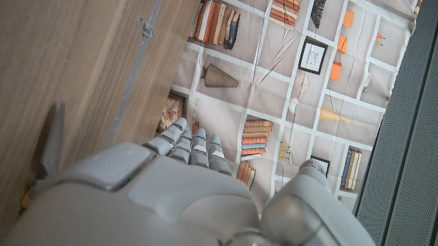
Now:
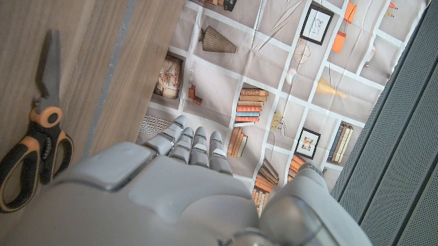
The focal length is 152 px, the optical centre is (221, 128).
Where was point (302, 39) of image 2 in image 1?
[301, 71]
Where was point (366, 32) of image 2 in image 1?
[360, 60]
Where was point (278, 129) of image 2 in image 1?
[286, 159]
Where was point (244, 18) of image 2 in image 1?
[244, 54]
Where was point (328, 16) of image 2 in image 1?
[323, 48]
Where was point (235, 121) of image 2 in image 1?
[241, 155]
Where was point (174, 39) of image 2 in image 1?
[176, 78]
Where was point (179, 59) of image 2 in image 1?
[182, 97]
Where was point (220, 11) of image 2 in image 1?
[221, 50]
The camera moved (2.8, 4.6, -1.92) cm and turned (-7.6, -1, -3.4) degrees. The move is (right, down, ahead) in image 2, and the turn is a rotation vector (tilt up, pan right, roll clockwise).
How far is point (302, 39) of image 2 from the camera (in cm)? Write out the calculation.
Same point in image 1: (301, 71)
Lens distortion: small, but non-square pixels can throw off triangulation
Depth by eye ≈ 57.6 cm
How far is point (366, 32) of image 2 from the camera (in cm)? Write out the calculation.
Same point in image 1: (360, 60)
Lens distortion: small, but non-square pixels can throw off triangulation
Depth by eye ≈ 59.8 cm
